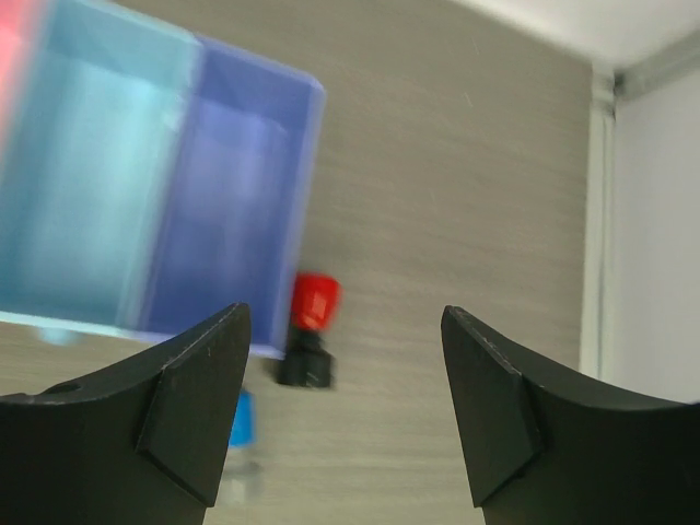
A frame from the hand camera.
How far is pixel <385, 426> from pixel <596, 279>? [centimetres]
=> Best guess: 28.0 centimetres.
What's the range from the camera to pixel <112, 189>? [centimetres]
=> Maybe 27.3 centimetres.
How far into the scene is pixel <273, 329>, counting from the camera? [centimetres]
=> The camera is 23.7 centimetres from pixel <273, 329>.
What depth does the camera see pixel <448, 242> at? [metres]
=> Its depth is about 0.367 metres.
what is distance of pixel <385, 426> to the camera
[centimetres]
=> Somewhere near 32.9 centimetres.
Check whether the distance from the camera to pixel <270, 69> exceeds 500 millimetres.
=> No.
